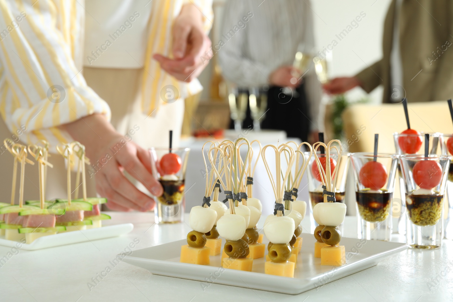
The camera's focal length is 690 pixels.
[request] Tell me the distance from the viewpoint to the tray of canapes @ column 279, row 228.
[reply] approximately 52.1 centimetres
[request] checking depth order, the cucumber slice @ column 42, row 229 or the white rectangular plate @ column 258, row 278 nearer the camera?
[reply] the white rectangular plate
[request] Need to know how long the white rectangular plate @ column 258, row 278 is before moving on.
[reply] approximately 22.1 centimetres
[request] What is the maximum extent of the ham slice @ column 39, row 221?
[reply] approximately 3.2 centimetres
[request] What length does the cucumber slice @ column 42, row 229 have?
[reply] approximately 4.5 centimetres
